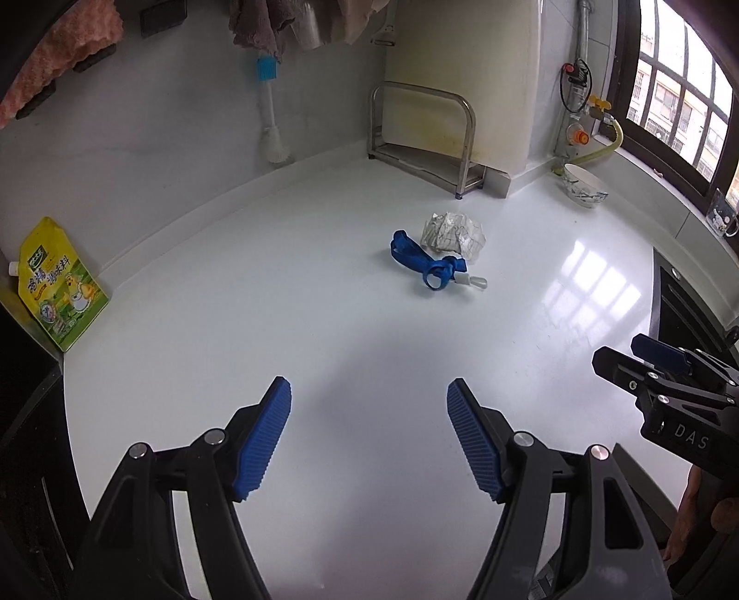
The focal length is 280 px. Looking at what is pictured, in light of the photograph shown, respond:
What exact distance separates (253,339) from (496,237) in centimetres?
33.4

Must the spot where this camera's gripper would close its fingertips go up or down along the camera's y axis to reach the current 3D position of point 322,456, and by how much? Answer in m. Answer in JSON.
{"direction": "down", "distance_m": 0.078}

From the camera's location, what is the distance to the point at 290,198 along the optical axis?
417mm

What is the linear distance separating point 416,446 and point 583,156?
27.90 inches

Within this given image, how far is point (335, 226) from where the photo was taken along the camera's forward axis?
1.205ft

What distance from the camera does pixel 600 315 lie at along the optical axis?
276mm

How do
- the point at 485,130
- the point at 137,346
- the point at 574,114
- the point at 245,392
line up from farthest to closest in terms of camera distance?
1. the point at 574,114
2. the point at 485,130
3. the point at 137,346
4. the point at 245,392

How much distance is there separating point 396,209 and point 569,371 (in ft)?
1.02

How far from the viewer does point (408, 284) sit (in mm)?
304

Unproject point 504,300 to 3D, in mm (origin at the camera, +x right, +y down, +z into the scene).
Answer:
(150, -10, 290)

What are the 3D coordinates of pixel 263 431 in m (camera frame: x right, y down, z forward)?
(-0.035, 0.040, 0.083)

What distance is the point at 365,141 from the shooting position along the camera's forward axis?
487 millimetres

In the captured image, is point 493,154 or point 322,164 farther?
point 322,164

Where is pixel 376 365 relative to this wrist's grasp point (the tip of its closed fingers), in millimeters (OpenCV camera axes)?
(6, 14, 115)

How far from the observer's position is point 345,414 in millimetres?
218

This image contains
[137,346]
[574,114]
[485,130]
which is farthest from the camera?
[574,114]

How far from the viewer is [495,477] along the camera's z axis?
0.06m

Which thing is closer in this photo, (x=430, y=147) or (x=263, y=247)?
(x=263, y=247)

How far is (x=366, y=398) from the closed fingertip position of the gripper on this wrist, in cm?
10.4

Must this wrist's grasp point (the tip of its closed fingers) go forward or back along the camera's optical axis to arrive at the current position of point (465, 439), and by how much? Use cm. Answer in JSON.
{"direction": "back", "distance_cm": 4.0}

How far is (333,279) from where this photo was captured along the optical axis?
1.010 feet

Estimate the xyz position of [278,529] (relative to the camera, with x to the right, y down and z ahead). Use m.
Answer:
(-0.069, 0.164, 0.157)

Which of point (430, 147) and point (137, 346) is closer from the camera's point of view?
point (137, 346)

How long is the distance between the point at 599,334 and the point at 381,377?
271 mm

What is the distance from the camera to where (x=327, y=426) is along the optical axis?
0.694 ft

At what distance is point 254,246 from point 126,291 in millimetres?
219

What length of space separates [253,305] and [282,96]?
1.058 ft
